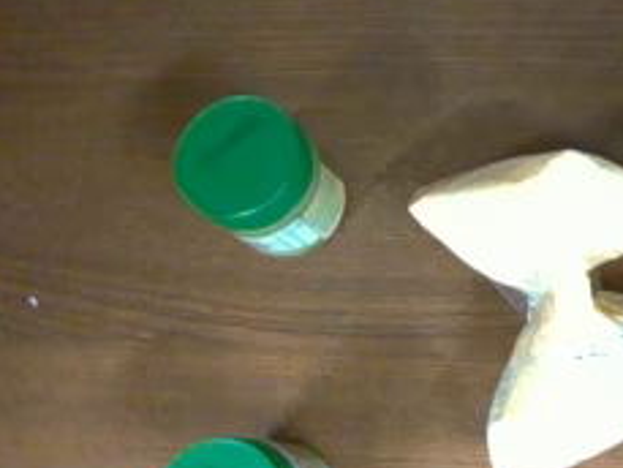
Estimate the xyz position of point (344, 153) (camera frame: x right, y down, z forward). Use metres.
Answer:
(0.021, -0.048, 0.540)

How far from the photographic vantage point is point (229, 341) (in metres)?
0.532

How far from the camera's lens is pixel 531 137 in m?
0.501

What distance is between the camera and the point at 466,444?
467 mm

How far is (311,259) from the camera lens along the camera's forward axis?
0.528 meters

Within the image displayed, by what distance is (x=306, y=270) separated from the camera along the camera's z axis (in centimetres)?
52.8

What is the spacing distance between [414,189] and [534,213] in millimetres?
104

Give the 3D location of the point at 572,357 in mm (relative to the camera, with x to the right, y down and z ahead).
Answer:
(123, 59, 406)

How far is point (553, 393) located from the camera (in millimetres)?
409

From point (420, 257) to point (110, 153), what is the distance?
0.214 metres

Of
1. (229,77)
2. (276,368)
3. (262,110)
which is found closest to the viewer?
(262,110)

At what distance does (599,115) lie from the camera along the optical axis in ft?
1.609

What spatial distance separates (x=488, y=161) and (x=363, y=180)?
0.075 metres

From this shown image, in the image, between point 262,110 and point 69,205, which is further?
point 69,205

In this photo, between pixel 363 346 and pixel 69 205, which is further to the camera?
pixel 69 205

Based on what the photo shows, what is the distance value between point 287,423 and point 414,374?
76 millimetres

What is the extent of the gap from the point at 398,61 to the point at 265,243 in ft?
0.464

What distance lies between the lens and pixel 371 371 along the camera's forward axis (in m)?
0.497

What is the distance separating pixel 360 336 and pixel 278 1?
0.746 ft

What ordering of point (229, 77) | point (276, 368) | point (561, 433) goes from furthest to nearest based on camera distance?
point (229, 77), point (276, 368), point (561, 433)

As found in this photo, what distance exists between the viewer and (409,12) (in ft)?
1.810

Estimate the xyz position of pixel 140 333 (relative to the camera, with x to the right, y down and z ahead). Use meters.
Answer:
(-0.095, 0.058, 0.553)

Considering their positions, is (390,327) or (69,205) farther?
(69,205)
